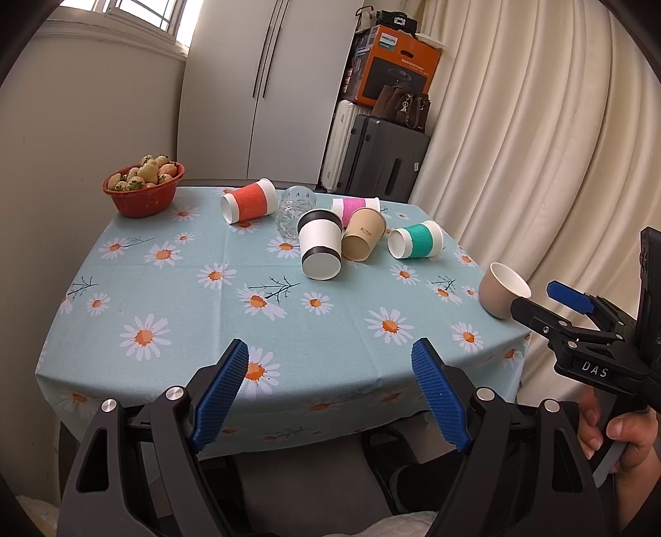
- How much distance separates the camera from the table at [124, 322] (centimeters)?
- 22.4 cm
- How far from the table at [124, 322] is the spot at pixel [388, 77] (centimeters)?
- 156.4 cm
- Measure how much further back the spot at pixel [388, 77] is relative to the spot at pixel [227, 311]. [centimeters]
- 80.4 cm
